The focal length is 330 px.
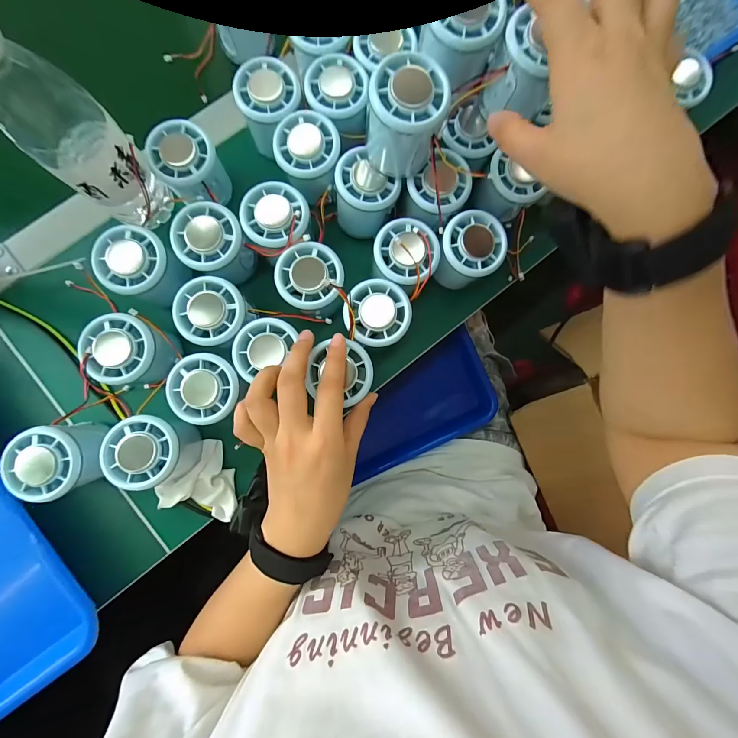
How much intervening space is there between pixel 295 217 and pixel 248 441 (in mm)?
184

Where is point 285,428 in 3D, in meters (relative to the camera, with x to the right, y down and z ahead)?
(-0.060, 0.043, 0.238)

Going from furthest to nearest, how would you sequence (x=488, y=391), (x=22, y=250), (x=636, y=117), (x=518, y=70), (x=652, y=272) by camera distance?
(x=488, y=391) → (x=22, y=250) → (x=518, y=70) → (x=652, y=272) → (x=636, y=117)

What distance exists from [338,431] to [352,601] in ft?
0.42

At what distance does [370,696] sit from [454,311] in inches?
12.50

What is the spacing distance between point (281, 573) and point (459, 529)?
170 mm

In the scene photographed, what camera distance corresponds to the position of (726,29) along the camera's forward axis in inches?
14.73

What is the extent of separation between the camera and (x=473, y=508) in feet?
1.29

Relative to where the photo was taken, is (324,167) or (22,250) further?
(22,250)

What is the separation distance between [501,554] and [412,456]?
0.617 feet

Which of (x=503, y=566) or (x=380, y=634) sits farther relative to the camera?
(x=503, y=566)

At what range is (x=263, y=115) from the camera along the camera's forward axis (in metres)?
0.29

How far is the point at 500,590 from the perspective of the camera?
231 millimetres

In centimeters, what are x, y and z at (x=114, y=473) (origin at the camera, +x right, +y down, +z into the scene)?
(-19.8, 8.1, 25.7)

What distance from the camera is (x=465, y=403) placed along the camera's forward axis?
1.498ft

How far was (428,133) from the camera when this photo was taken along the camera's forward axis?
9.47 inches

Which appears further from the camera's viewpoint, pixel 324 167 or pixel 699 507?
pixel 324 167

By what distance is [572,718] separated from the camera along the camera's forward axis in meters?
0.15

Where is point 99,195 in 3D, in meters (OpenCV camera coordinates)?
(-0.215, -0.139, 0.265)

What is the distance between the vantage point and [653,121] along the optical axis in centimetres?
15.6

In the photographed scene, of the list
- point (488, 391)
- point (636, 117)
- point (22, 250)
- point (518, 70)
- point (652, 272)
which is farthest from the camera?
point (488, 391)

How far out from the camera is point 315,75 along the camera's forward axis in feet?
0.95

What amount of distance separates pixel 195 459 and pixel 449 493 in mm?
290
